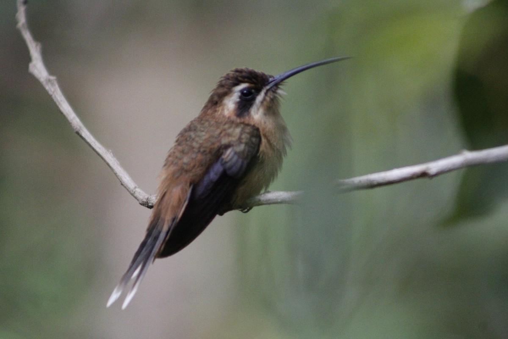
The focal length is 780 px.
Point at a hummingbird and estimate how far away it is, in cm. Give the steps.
Pixel: (215, 164)
Endpoints: (109, 304), (343, 56)
Size in the image = √((343 - 109)² + (304 - 56)²) = 341 px
Actual size ≈ 12.2 cm
Depth = focal length · actual size / size in the image = 780 · 12.2 / 341 = 27.9 cm
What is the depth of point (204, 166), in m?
0.278
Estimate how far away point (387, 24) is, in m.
0.132
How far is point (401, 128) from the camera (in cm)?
13.0
